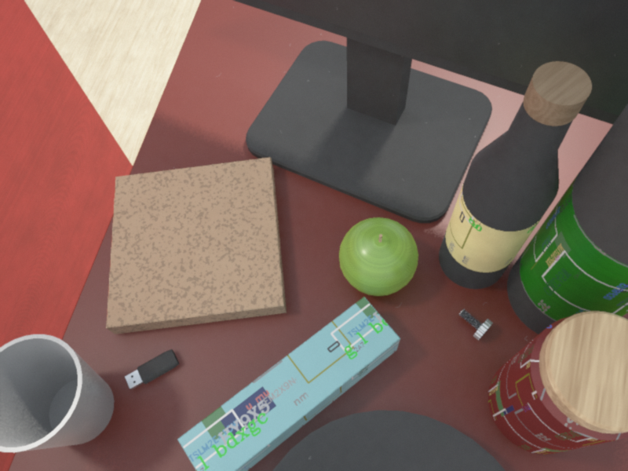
the USB stick near (152,369) z distance from camera:
45.3 cm
range to the box near (195,247):
48.8 cm
camera-to-monitor near (436,113) distance:
55.1 cm
farther from lens, the spot at (224,200) or the spot at (553,312):
the spot at (224,200)
